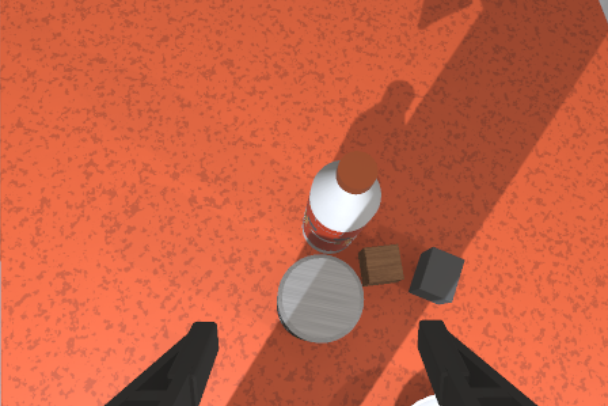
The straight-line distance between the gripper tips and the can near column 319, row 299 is 27 centimeters.
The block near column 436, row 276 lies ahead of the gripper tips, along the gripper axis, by 33 centimeters.
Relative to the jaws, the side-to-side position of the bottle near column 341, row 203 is 2 centimeters right.
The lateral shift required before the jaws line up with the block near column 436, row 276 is 12 centimeters right.
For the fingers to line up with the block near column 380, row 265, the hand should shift 7 centimeters right.
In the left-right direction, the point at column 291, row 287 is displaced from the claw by 2 centimeters left.
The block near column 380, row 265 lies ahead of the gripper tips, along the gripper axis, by 33 centimeters.
